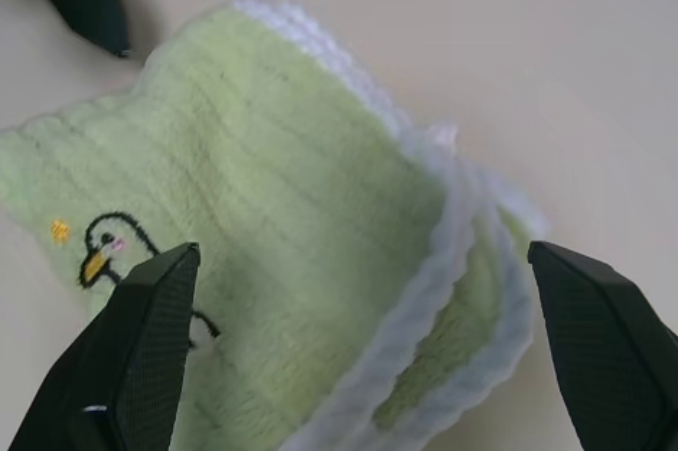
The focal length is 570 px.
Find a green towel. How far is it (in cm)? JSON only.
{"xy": [362, 287], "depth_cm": 16.6}
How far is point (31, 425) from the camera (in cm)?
7.5
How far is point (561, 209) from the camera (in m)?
0.20
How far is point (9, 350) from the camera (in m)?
0.19
